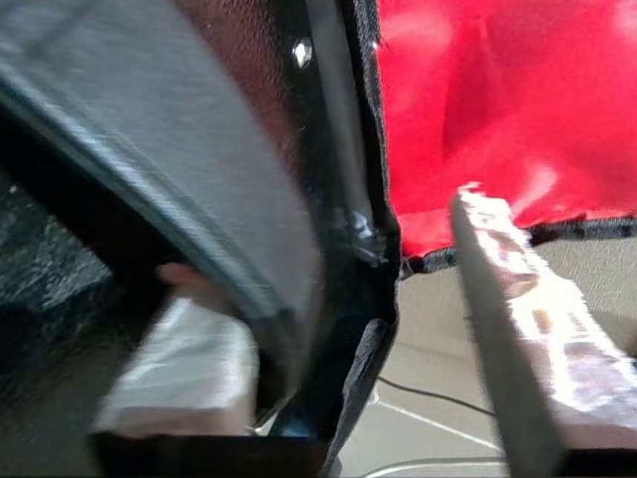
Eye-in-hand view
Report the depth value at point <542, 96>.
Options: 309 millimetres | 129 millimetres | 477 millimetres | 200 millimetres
200 millimetres
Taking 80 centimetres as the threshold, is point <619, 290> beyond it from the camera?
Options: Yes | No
No
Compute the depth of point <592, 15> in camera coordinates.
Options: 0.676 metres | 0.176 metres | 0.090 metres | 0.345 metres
0.176 metres
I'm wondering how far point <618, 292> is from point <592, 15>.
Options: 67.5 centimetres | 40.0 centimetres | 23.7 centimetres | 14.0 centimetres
23.7 centimetres
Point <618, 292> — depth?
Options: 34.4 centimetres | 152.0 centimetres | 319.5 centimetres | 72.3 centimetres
34.4 centimetres
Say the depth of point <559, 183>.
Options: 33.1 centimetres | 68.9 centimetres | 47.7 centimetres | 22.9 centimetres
22.9 centimetres
